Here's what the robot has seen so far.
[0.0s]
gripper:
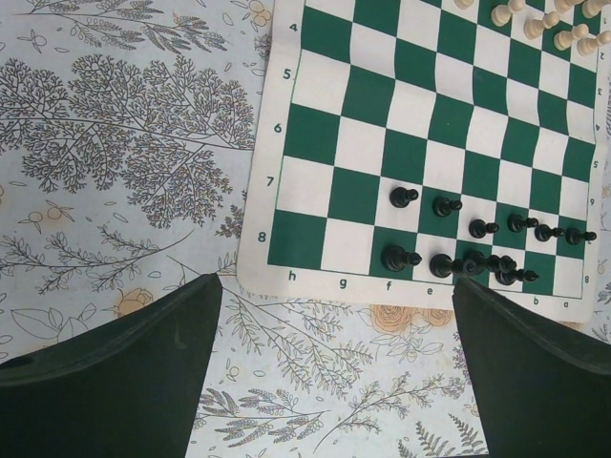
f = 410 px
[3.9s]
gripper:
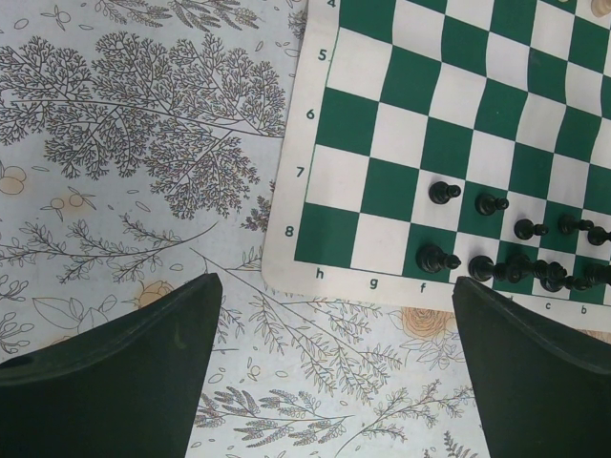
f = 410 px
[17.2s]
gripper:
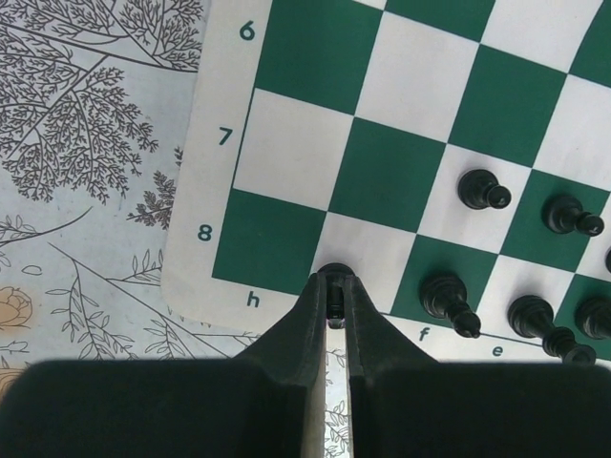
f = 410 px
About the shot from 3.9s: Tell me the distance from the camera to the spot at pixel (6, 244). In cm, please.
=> ~22.7 cm
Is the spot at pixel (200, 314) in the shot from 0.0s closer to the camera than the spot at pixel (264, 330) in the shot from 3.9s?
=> Yes
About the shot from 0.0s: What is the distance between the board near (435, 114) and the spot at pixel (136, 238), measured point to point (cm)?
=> ~23.3 cm
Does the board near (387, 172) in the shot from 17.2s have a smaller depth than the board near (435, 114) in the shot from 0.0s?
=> Yes
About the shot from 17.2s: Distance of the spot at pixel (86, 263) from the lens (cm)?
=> ~16.6 cm
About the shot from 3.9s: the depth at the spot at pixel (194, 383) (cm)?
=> ~12.5 cm
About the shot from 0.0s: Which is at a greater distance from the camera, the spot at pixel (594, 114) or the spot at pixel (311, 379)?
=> The spot at pixel (594, 114)
